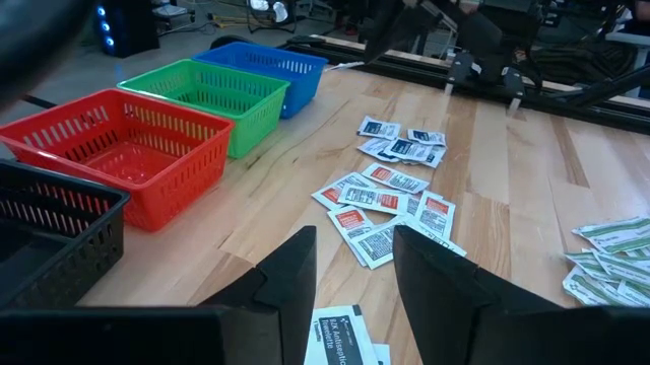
Straight-line range from the fingertips to the white alcohol packet at (326, 196): 20.1 centimeters.
